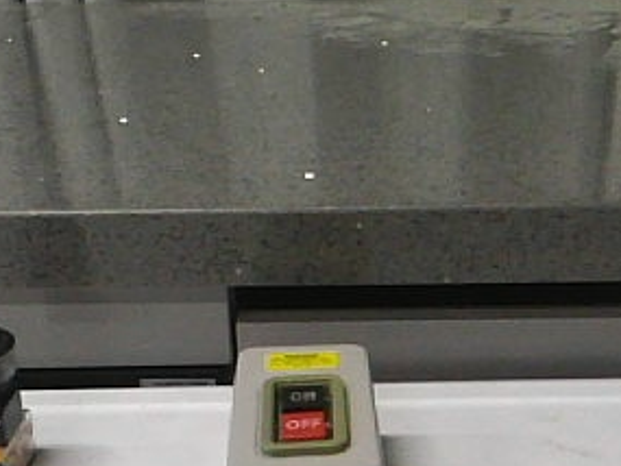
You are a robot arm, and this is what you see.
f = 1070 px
The spot at (227,325) has a depth from the camera of 547 mm.
The depth of the spot at (484,234) is 512 mm.
Of the spot at (171,7) and the spot at (321,253), the one in front from the camera's view is the spot at (321,253).
As far as I can tell, the spot at (493,297) is 546 mm from the camera.
In the real scene, the spot at (484,234) and the spot at (171,7) are separated by 629 mm, point to point.
Along the camera's viewing axis, the spot at (378,234) is 512 mm out.
